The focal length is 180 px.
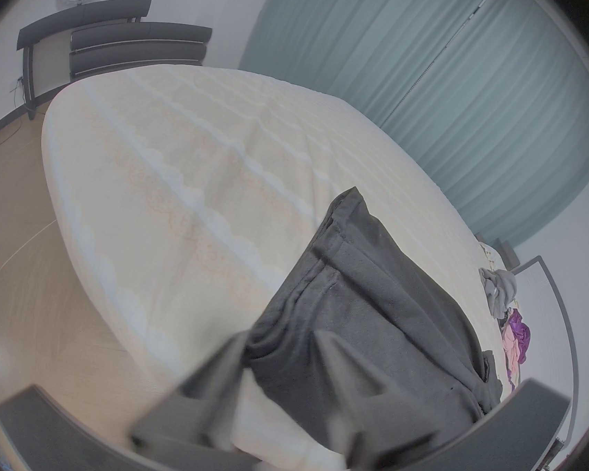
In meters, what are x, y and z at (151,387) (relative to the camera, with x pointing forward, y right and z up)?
(0.056, -0.072, -0.077)

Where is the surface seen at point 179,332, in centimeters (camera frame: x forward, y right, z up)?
(7.4, -5.9, -5.0)

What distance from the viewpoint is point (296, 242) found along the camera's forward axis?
142 millimetres

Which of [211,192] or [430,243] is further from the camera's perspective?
[430,243]

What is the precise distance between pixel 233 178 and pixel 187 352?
13.2cm

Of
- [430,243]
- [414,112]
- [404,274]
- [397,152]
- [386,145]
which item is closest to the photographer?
[404,274]

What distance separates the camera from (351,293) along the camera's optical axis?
0.482 ft

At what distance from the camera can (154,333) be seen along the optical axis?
0.069 meters

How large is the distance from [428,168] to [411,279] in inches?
62.16

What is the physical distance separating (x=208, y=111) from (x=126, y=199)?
6.75 inches

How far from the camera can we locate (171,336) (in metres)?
0.072

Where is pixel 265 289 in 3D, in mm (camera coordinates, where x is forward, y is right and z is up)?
(109, -18, -34)

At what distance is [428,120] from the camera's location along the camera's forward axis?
1.075 metres

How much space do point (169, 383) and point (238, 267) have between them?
0.257 feet

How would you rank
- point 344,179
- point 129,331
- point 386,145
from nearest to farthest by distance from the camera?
1. point 129,331
2. point 344,179
3. point 386,145

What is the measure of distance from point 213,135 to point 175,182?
0.084 m

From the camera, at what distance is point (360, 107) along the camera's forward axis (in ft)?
4.238

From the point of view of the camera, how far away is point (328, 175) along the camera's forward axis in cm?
23.0

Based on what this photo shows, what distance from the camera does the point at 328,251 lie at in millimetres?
153

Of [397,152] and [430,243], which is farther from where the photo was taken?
[397,152]

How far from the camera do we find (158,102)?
159 mm

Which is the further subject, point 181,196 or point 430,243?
point 430,243

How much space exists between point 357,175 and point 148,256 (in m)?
0.298
